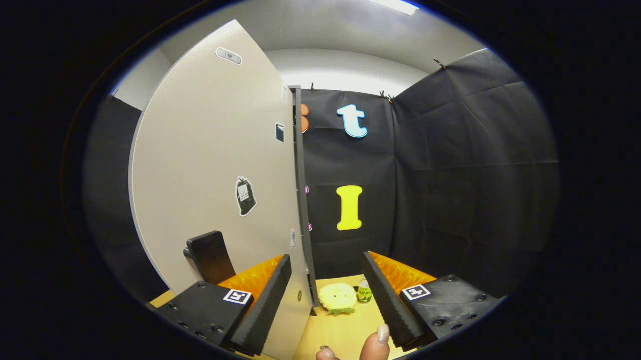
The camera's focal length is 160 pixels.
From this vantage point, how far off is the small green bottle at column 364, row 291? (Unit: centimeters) approximately 52.0 cm
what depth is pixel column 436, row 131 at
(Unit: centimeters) approximately 63.0 cm
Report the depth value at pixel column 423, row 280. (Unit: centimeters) approximately 7.7 cm
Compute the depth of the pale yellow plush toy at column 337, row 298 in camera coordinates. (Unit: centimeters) approximately 51.8 cm
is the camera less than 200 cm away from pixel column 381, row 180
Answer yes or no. yes
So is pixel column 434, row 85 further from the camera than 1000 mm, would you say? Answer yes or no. no
